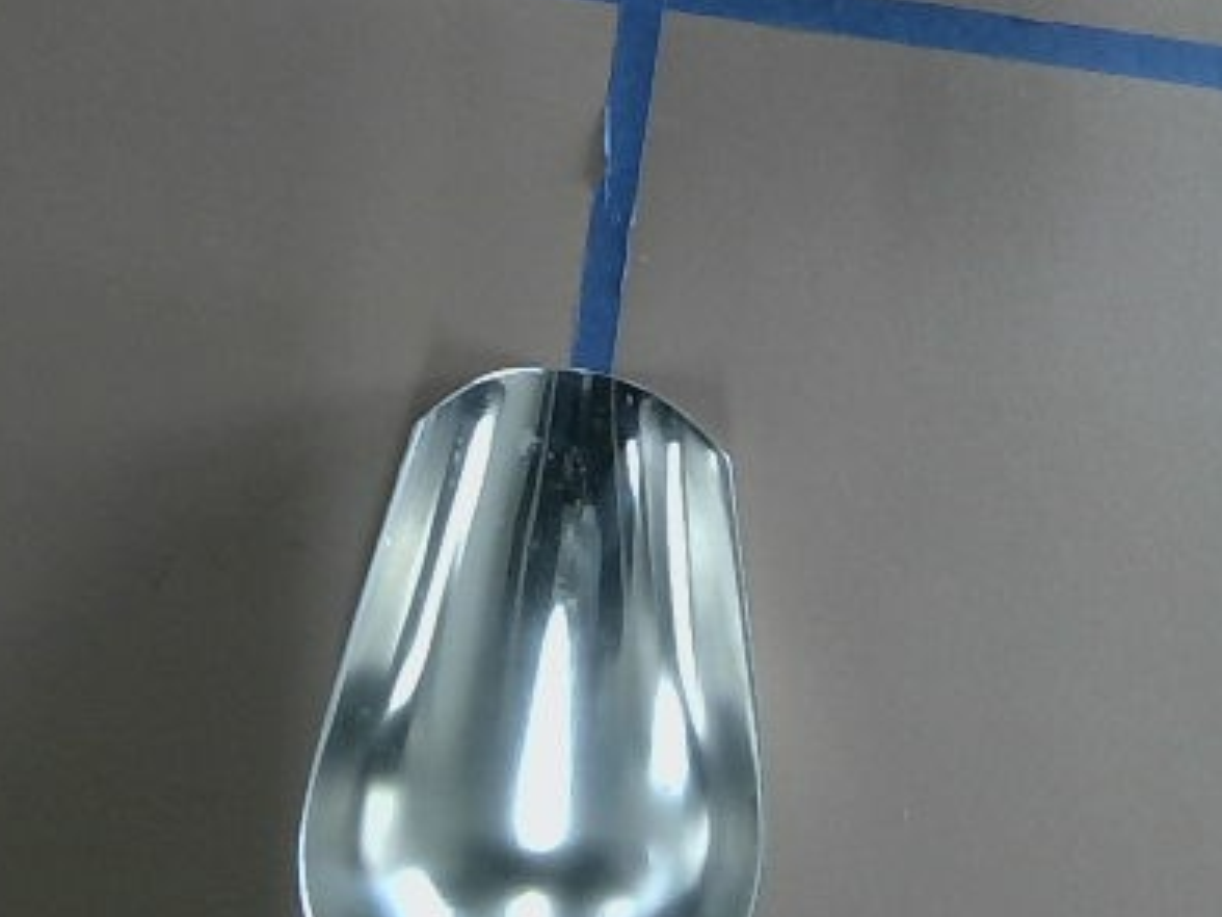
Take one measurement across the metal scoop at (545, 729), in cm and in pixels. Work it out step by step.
True size ≈ 9.5 cm
Endpoints: (325, 729), (755, 729)
Size in pixels = 755 - 325 = 430 px
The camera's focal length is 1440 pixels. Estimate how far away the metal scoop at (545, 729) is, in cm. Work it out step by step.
Distance from the camera = focal length · true size / size in pixels = 1440 · 9.5 / 430 = 31.8 cm
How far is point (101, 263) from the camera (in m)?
0.329
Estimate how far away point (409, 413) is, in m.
0.335
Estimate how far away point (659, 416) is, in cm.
32.9
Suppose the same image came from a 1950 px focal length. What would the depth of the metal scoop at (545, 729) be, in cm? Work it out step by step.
Distance from the camera = focal length · true size / size in pixels = 1950 · 9.5 / 430 = 43.1 cm
